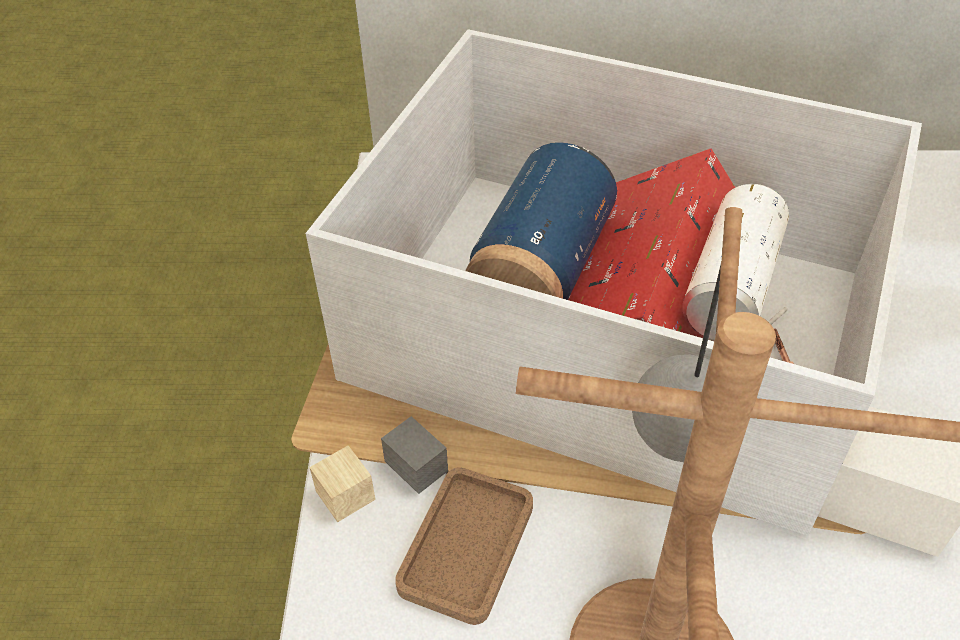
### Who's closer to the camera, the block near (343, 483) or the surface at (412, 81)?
The block near (343, 483)

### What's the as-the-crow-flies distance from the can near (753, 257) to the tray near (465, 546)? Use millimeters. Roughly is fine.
About 297 millimetres

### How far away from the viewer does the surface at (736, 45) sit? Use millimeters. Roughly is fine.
About 1102 millimetres

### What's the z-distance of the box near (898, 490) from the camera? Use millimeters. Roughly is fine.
About 658 millimetres

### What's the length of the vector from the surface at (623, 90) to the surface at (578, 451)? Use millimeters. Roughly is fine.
About 329 millimetres

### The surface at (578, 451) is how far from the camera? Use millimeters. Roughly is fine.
About 745 millimetres

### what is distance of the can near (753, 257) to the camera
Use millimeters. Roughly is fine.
About 667 millimetres

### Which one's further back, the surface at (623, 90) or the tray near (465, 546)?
The surface at (623, 90)

